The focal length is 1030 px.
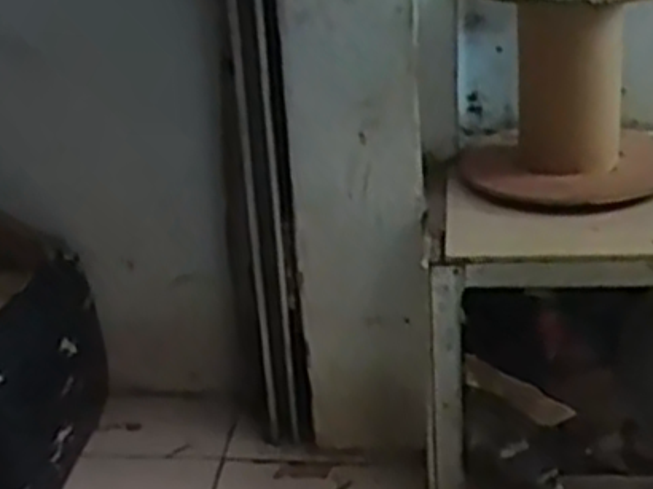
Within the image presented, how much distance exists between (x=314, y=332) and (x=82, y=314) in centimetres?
32.9

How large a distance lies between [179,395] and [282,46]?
23.52 inches

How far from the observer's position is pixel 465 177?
139.2 centimetres

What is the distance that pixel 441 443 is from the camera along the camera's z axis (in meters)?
1.298

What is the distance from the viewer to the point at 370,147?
1298mm

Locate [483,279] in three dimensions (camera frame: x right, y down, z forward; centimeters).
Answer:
(18.6, 4.2, 121.3)

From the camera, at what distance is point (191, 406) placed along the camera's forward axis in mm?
1564

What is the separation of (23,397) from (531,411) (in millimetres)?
639

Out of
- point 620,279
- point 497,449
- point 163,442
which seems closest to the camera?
point 620,279

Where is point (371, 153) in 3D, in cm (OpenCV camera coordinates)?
(5.7, -11.4, 130.2)

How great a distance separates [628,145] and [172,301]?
28.44 inches

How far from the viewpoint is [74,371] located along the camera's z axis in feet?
4.576

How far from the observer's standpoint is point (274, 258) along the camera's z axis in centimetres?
139.4

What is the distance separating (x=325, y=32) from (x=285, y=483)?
60.7 cm

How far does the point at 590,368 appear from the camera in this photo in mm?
1372

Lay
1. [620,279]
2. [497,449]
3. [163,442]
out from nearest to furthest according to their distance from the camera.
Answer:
[620,279], [497,449], [163,442]

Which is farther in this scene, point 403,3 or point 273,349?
point 273,349

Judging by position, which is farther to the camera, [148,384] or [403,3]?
[148,384]

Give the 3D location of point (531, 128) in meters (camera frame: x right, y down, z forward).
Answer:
(0.263, -0.149, 1.330)

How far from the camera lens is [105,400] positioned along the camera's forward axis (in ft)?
5.088

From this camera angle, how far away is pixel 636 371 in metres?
1.340

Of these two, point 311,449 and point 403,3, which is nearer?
point 403,3

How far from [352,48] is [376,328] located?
0.389 meters
